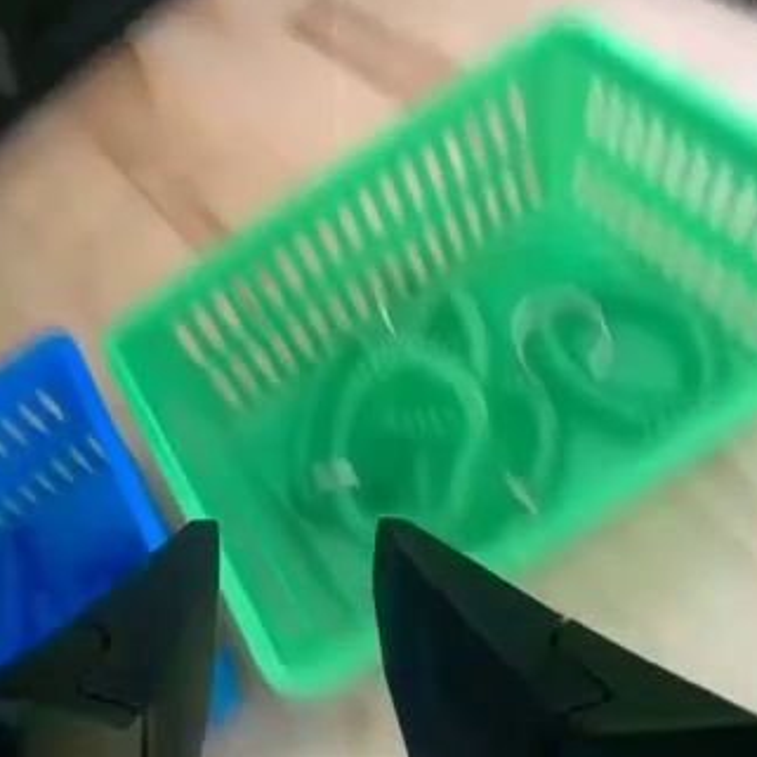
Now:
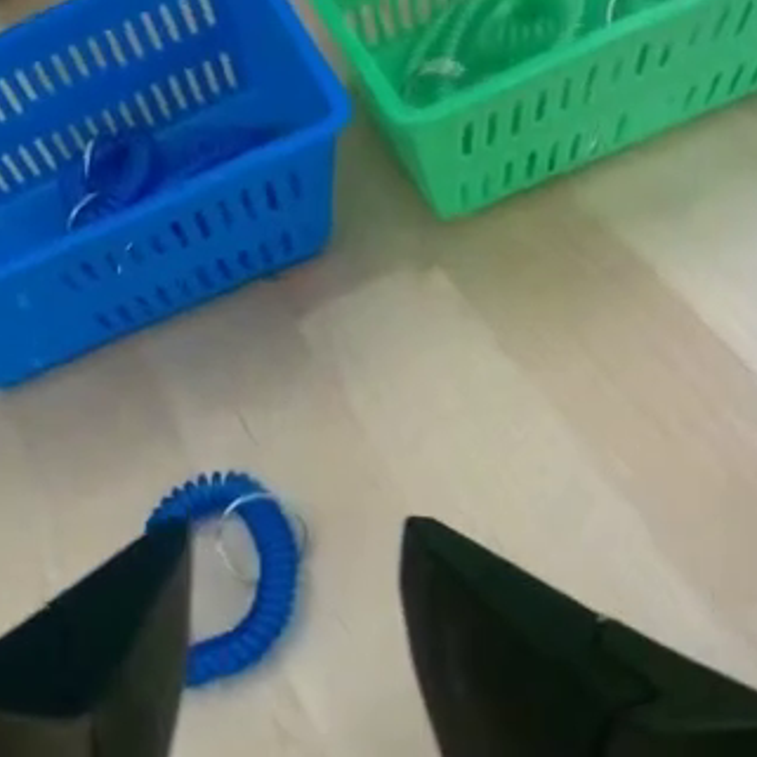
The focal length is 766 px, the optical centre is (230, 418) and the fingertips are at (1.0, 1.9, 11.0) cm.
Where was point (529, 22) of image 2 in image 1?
[422, 408]
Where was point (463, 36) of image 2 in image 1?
[351, 426]
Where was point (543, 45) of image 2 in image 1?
[449, 446]
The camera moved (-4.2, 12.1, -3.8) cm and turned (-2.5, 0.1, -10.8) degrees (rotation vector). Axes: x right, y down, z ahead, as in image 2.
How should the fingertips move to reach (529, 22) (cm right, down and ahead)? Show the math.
Match in image 1: (422, 408)
Lens distortion: small
Without the rotation = (422, 408) rotated by (2.5, -0.1, 10.8) degrees = (422, 411)
Disparity in y = 411 - 22 = 389 px
Pixels from centre = 411 - 418 = -7 px
Depth = (focal length * move down - pixels from centre * move ahead) / disparity = (766 * 12.1 - (-7) * (-3.8)) / 389 = (9268.6 - 26.6) / 389 = 9242 / 389 = 23.8 cm
Right of the camera = (x - centre x) * depth / focal length = (529 - 230) * 23.8 / 766 = 9.3 cm
Down from the camera = (y - centre y) * depth / focal length = (22 - 418) * 23.8 / 766 = -12.3 cm
From the fingertips = (right, down, depth) - fingertips = (9.3, -12.3, 23.8) - (1.0, 1.9, 11.0) = (8.3, -14.2, 12.8) cm
Would closing now pinch that exact spot? no
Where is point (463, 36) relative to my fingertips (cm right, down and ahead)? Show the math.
Match in image 1: (351, 426)
Lens distortion: small
Without the rotation = (351, 426) rotated by (2.5, -0.1, 10.8) degrees = (349, 415)
Disparity in y = 415 - 36 = 379 px
Pixels from centre = 415 - 418 = -3 px
Depth = (focal length * move down - pixels from centre * move ahead) / disparity = (766 * 12.1 - (-3) * (-3.8)) / 379 = (9268.6 - 11.4) / 379 = 9257.2 / 379 = 24.4 cm
Right of the camera: about 7.5 cm
Down from the camera: about -12.3 cm
From the fingertips = (right, down, depth) - fingertips = (7.5, -12.3, 24.4) - (1.0, 1.9, 11.0) = (6.5, -14.2, 13.4) cm
Would closing now pinch that exact spot? no
